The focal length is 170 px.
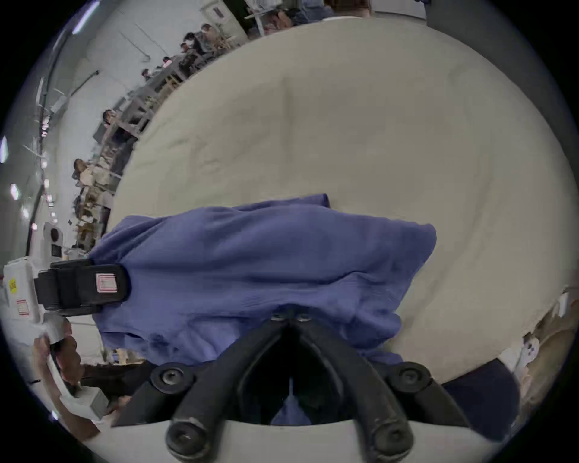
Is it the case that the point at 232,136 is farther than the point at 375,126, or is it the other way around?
the point at 232,136

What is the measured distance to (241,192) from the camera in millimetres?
216

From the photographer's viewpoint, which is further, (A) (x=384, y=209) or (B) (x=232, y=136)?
(B) (x=232, y=136)

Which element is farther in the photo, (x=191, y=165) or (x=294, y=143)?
(x=191, y=165)

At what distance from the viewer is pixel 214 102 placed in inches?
13.66

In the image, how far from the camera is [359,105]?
0.620ft

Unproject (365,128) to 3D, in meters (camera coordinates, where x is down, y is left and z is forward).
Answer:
(-0.129, -0.096, 0.176)

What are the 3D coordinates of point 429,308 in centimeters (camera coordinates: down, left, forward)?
(7.0, -12.7, 11.0)

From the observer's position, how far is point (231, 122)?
277 millimetres

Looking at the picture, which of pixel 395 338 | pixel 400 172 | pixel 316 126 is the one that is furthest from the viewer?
pixel 316 126

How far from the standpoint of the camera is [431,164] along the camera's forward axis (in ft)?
0.455

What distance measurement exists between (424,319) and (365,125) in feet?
0.746

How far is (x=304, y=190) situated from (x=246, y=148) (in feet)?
0.417

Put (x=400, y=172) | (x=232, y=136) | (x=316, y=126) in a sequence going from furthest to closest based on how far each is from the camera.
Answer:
(x=232, y=136) > (x=316, y=126) > (x=400, y=172)

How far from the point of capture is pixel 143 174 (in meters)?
0.408

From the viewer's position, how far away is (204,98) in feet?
1.285

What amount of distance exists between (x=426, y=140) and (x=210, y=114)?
44.1cm

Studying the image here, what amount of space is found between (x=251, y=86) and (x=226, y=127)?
149mm

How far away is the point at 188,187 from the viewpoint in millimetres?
268

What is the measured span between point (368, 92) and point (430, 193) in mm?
187

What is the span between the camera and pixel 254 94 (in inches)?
11.16

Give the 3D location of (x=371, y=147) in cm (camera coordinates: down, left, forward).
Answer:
(-9.7, -9.5, 16.8)

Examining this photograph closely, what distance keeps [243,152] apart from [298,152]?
90 millimetres
